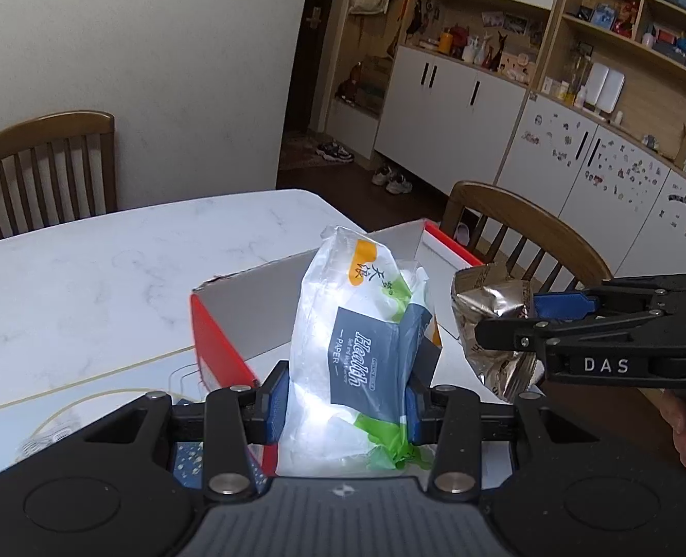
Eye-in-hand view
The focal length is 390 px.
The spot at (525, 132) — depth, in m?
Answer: 1.704
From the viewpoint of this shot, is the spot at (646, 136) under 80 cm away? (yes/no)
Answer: no
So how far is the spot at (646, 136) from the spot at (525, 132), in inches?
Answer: 26.6
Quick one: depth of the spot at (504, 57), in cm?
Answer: 183.5
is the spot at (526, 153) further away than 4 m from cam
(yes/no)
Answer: no
